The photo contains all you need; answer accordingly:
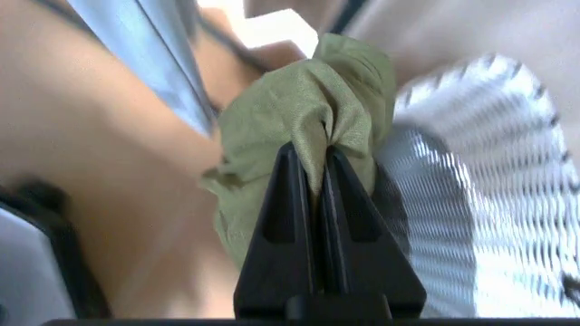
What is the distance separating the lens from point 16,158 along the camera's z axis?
1.894 feet

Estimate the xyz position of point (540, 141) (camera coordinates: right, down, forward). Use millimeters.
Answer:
(322, -28, 374)

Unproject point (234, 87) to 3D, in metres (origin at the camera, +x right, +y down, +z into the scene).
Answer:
(-0.127, -0.177, 0.682)

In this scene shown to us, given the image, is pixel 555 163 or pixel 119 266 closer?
pixel 555 163

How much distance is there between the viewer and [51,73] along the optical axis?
59.9 centimetres

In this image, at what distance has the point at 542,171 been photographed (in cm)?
37.2

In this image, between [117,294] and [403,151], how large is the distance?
64.5cm

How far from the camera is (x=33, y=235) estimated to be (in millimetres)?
364

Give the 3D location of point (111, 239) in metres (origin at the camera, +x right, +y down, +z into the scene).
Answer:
(-0.368, 0.158, 0.605)

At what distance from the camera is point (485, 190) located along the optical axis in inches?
17.49

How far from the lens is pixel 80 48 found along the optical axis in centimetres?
61.2

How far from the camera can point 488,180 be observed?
17.34 inches

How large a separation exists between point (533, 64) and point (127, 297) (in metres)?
0.794

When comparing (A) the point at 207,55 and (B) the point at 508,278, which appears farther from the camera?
(A) the point at 207,55

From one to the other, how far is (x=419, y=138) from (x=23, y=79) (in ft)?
2.569

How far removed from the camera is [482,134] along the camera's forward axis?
1.450 ft

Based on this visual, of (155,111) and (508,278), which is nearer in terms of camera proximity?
(508,278)

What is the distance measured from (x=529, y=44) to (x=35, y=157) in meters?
0.849

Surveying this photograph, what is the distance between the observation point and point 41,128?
23.28 inches

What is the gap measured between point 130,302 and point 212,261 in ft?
0.598

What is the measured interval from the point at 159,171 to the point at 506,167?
0.629 meters
